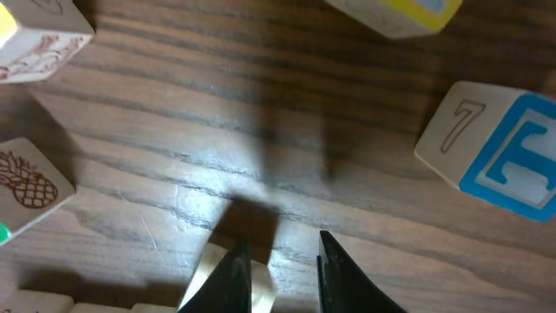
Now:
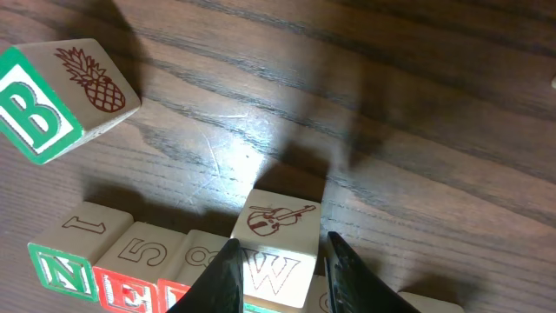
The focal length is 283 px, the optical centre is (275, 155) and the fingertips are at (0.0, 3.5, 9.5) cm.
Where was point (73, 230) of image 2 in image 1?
out of view
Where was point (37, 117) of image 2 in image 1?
out of view
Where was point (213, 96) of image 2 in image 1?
[144, 180]
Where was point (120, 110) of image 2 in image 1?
[52, 203]
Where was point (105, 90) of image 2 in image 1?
[35, 187]
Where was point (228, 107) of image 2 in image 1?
[159, 188]
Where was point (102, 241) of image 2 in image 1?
out of view
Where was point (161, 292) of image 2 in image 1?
out of view
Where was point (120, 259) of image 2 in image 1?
out of view
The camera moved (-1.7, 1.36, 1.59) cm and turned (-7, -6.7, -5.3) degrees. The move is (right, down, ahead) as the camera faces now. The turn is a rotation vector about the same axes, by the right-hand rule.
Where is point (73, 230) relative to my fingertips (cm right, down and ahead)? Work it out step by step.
Match in image 1: out of view, so can't triangulate
Depth by eye ~ 12.8 cm
Right of the camera ~ -9.3 cm
Down from the camera ~ 3.5 cm
From the fingertips = (right, down, depth) - fingertips = (-9.3, 3.5, 12.8) - (0.0, 3.5, 9.5) = (-9.3, 0.0, 3.3) cm
Between the fingers? no
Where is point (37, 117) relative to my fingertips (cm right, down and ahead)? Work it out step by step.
Match in image 1: out of view, so can't triangulate
Depth by eye ~ 8.8 cm
Right of the camera = (x - centre x) * depth / focal length = (37 - 275) * 8.8 / 283 = -7.4 cm
Down from the camera = (y - centre y) * depth / focal length = (117 - 155) * 8.8 / 283 = -1.2 cm
From the fingertips = (right, down, depth) - fingertips = (-7.4, -1.2, 8.8) - (0.0, 3.5, 9.5) = (-7.4, -4.7, -0.7) cm
Between the fingers? no
